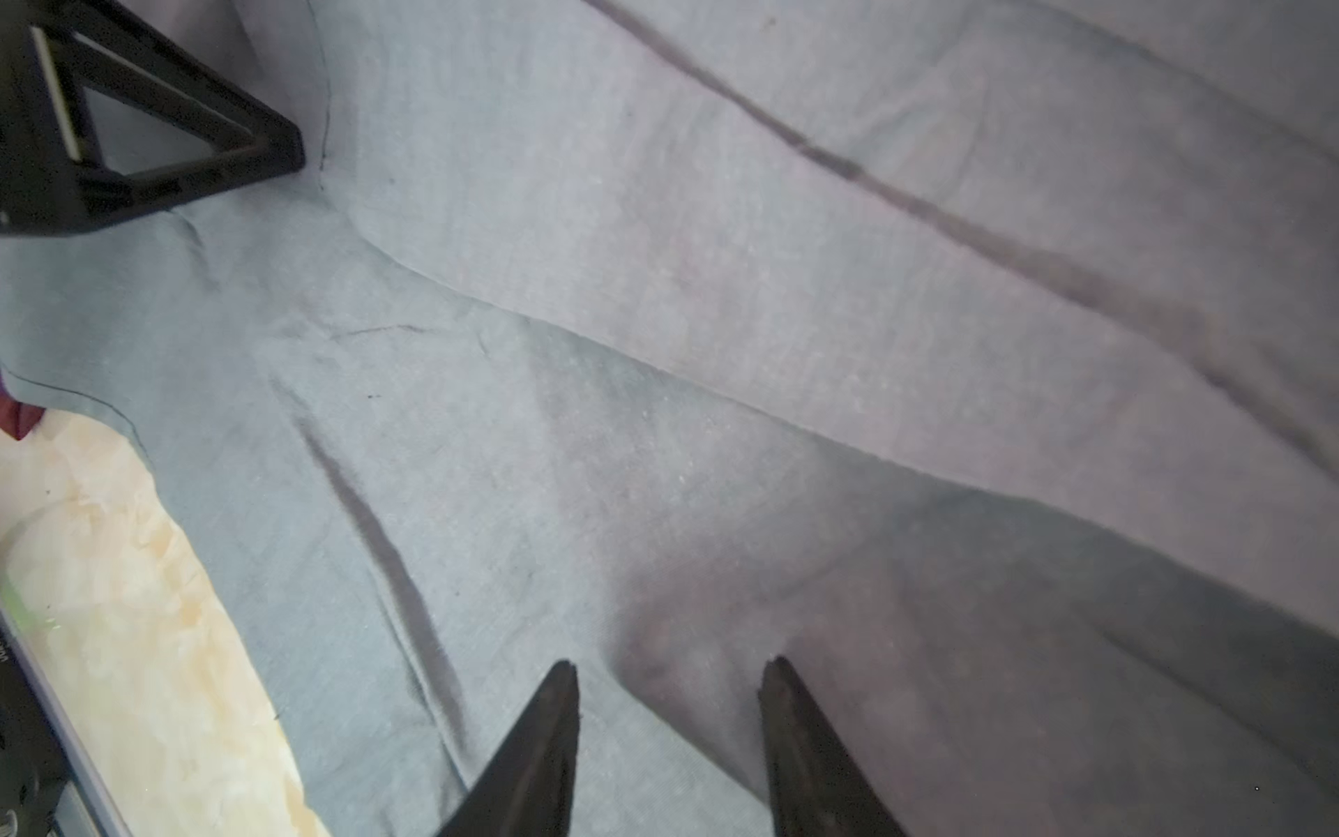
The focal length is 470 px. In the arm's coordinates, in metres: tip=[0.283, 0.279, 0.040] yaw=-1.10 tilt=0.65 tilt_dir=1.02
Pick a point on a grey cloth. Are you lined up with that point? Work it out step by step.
Grey cloth: at (834, 248)
Spot straight below the gripper: (698, 640)
Offset right in the image ≈ 0.034 m
Offset up in the image ≈ 0.087 m
Image right, in the arm's axes = (cos(yaw), sin(yaw)) = (cos(-1.10), sin(-1.10)) = (0.454, -0.891)
Image up, in the arm's axes = (-sin(yaw), cos(yaw)) = (0.891, 0.454)
Move = offset right × image right + offset up × image up = 0.034 × (0.454, -0.891) + 0.087 × (0.891, 0.454) = (0.093, 0.009) m
Goal = tip + move = (0.283, 0.279) + (0.093, 0.009) = (0.376, 0.288) m
Length of the move = √(0.093² + 0.009²) = 0.093 m
Lined up (within 0.02 m)? 0.093 ≥ 0.02, so no
